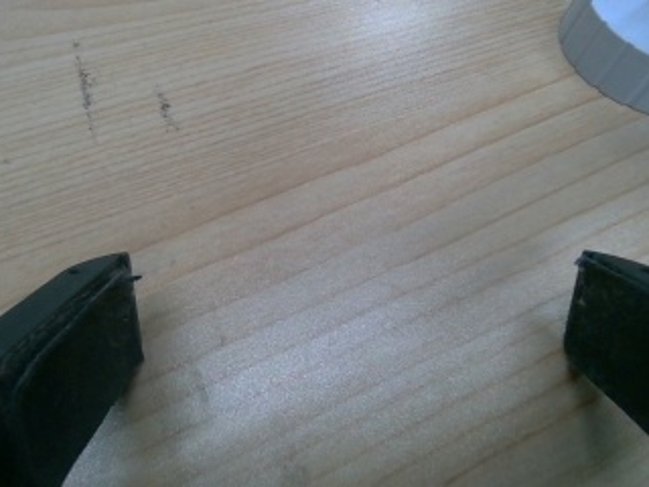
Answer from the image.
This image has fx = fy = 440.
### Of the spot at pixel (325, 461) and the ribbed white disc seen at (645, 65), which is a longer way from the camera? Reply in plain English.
The ribbed white disc seen at (645, 65) is farther.

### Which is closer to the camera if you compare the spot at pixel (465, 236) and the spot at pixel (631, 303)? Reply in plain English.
It looks like the spot at pixel (631, 303) is nearer.

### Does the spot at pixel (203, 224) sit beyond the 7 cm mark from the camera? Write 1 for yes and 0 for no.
1

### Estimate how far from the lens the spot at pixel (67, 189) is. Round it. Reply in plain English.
I'd say 11 cm.

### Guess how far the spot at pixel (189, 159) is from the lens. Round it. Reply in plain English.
Roughly 12 cm.

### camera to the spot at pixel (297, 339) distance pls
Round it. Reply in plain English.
Its depth is about 10 cm.

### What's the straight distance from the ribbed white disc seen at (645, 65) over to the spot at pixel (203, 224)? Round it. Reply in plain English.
Around 12 cm, point to point.

